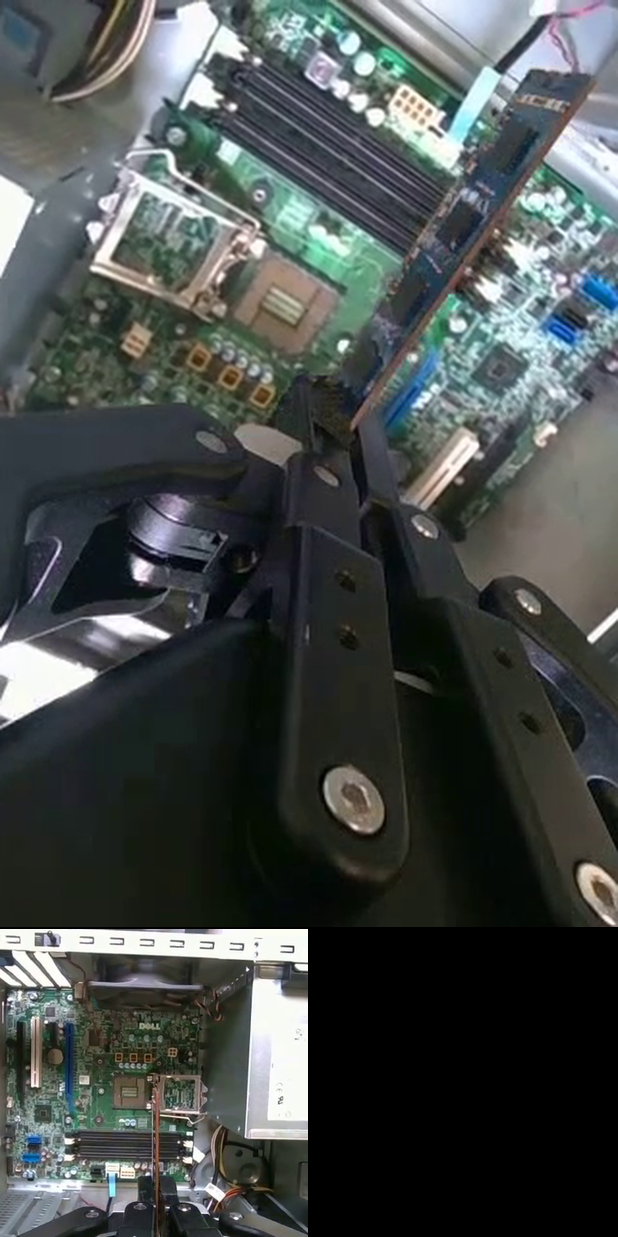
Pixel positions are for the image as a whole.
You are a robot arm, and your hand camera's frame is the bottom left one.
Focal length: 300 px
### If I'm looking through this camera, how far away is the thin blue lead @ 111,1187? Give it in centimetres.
About 36.8 cm.

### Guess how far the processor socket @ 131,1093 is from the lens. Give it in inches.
About 14.9 in.

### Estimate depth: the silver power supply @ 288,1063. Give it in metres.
About 0.249 m.

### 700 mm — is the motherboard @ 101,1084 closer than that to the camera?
Yes.

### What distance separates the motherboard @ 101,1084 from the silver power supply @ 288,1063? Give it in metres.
About 0.218 m.

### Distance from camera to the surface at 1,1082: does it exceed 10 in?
Yes.

